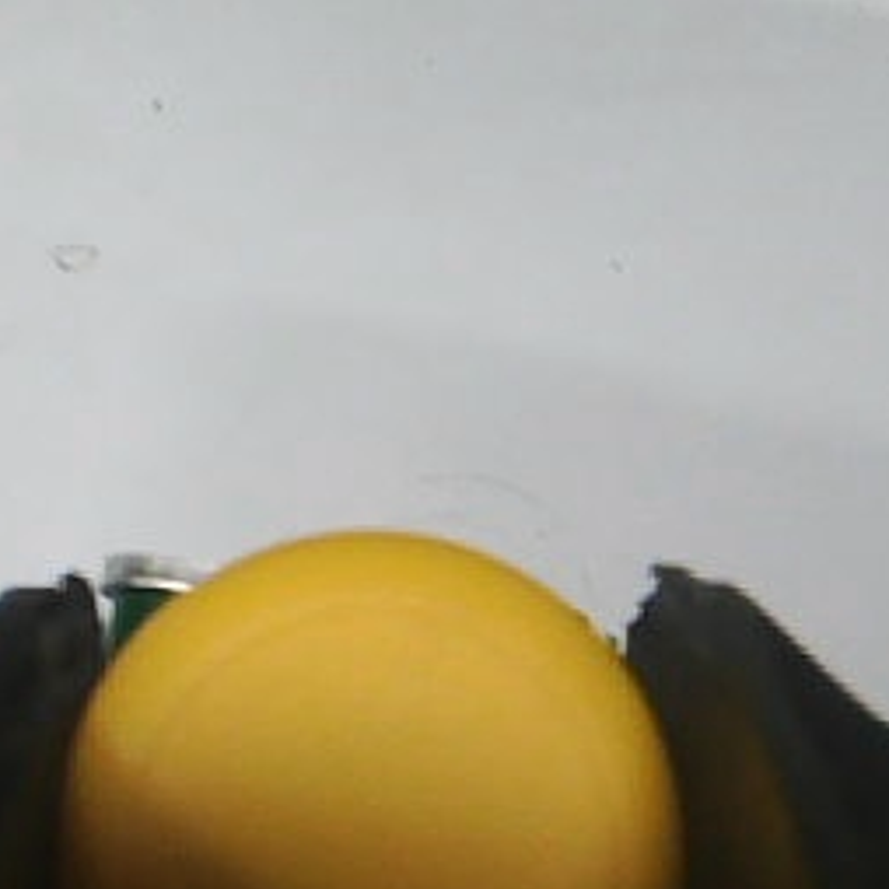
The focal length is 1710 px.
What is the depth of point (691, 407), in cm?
35.7
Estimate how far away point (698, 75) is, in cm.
38.8
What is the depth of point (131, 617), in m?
0.267
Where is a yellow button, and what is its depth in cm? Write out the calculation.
Position in the image: (372, 841)
Opposite edges: (64, 876), (680, 876)
Apparent span = 680 − 64 = 616 px
Real span ≈ 3.8 cm
Depth = focal length × real span ÷ apparent span = 1710 × 3.8 ÷ 616 = 10.5 cm
